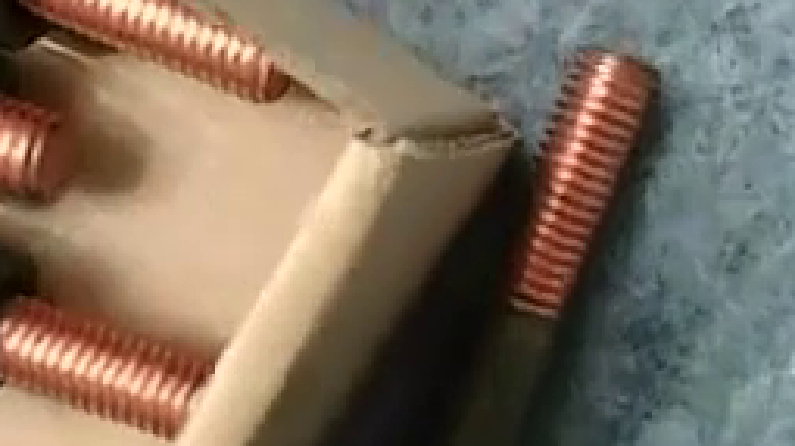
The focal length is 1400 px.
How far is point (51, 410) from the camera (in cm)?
15.9
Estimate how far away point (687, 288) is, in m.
0.149
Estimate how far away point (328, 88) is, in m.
0.103
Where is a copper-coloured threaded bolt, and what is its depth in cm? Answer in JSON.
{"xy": [609, 98], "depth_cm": 14.1}
